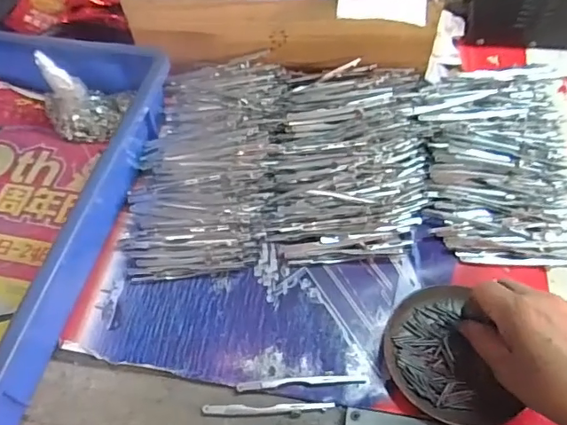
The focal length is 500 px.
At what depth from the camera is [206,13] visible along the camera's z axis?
56.8cm

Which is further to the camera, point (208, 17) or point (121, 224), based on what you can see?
point (208, 17)

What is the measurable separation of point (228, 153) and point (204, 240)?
94mm

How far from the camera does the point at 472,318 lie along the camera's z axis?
390 millimetres

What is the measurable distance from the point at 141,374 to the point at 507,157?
39.3 cm

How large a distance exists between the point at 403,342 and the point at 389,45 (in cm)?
33.4

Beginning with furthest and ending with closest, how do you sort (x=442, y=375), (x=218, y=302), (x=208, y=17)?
(x=208, y=17) → (x=218, y=302) → (x=442, y=375)

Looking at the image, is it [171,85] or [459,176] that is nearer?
[459,176]

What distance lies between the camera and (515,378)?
33.7 centimetres

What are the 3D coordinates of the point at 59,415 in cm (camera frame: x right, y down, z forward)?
(-18.4, 16.7, 39.2)

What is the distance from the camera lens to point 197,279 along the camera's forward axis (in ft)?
1.513

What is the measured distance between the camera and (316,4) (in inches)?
21.78

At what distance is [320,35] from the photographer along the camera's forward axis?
1.896ft

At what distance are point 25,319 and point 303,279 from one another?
231 mm

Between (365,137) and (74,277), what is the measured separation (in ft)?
1.012

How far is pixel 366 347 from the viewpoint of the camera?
1.352ft

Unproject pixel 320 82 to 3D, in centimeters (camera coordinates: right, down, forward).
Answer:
(4.1, -14.4, 58.6)

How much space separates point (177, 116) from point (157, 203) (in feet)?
0.383

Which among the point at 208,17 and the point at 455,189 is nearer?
the point at 455,189

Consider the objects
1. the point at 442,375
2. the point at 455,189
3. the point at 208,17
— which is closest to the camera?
the point at 442,375

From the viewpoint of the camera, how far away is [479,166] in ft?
1.641

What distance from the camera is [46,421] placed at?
15.30 inches

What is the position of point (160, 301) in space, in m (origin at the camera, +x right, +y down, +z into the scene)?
(-0.113, 0.082, 0.451)
